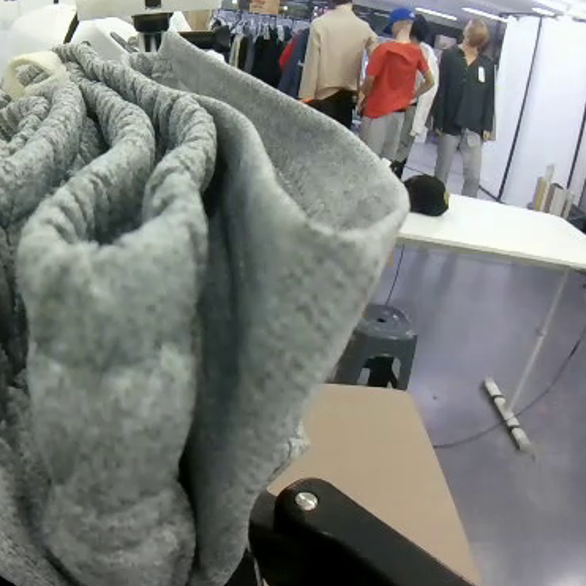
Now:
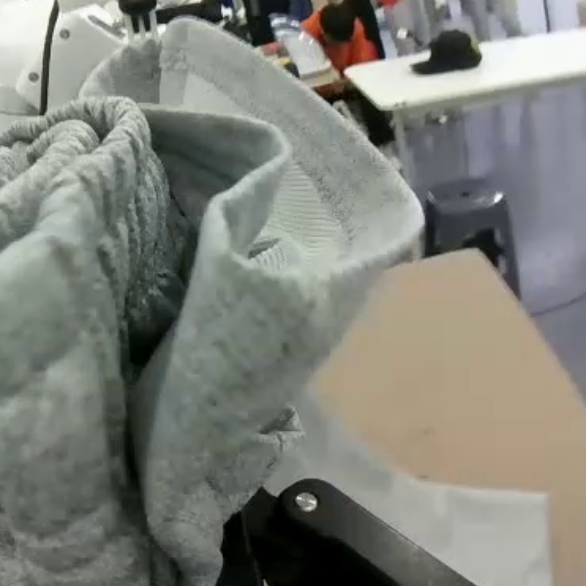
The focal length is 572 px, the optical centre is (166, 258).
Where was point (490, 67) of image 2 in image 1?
[452, 220]
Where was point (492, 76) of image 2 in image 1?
[451, 230]
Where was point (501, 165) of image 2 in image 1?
[416, 298]
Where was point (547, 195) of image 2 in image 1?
[450, 341]
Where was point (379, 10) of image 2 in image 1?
[358, 117]
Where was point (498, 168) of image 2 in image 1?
[412, 300]
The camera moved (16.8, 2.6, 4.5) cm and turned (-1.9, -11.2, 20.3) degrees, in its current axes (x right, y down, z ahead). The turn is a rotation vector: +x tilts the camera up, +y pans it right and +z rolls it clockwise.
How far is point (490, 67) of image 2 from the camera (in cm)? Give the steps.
Same point in image 1: (452, 220)
Lens distortion: too large to triangulate
Depth: about 152.7 cm
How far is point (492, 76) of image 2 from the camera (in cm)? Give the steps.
Same point in image 1: (451, 230)
Lens distortion: too large to triangulate
Depth: about 143.3 cm
